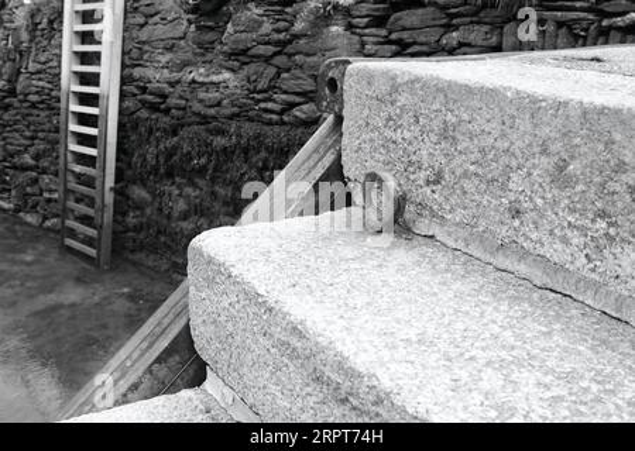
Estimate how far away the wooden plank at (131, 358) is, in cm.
97.4
